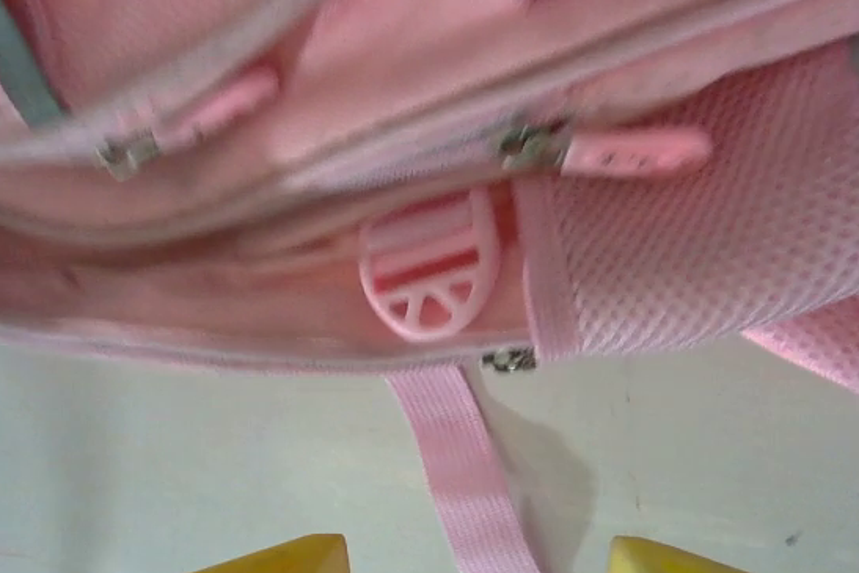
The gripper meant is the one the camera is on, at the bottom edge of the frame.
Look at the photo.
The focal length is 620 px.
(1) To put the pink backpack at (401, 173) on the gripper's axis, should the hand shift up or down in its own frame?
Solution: up
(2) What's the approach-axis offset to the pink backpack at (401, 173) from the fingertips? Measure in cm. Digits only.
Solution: 7.2
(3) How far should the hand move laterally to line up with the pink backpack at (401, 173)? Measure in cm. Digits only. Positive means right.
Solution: -1.7
